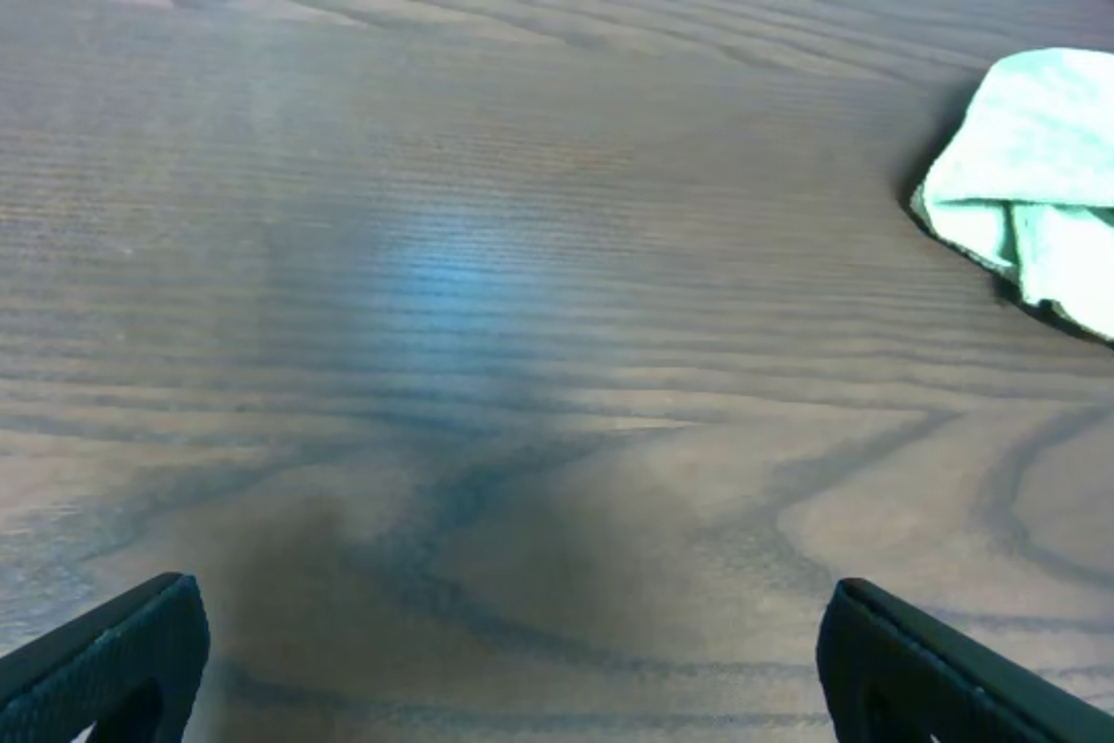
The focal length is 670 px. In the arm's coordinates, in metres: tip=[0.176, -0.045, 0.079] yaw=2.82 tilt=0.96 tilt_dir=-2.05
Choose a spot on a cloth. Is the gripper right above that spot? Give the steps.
Cloth: at (1059, 186)
Spot straight below the gripper: (425, 659)
Offset right in the picture ≈ 0.255 m
Offset up in the picture ≈ 0.188 m
Picture right, in the arm's axes = (cos(yaw), sin(yaw)) = (cos(2.82), sin(2.82)) = (-0.949, 0.316)
Picture up, in the arm's axes = (-sin(yaw), cos(yaw)) = (-0.316, -0.949)
Move = offset right × picture right + offset up × picture up = 0.255 × (-0.949, 0.316) + 0.188 × (-0.316, -0.949) = (-0.301, -0.098) m
New position = tip + move = (0.176, -0.045) + (-0.301, -0.098) = (-0.125, -0.143) m
Distance to move = √((-0.301)² + (-0.098)²) = 0.317 m
Lined up (within 0.02 m)? 0.317 ≥ 0.02, so no
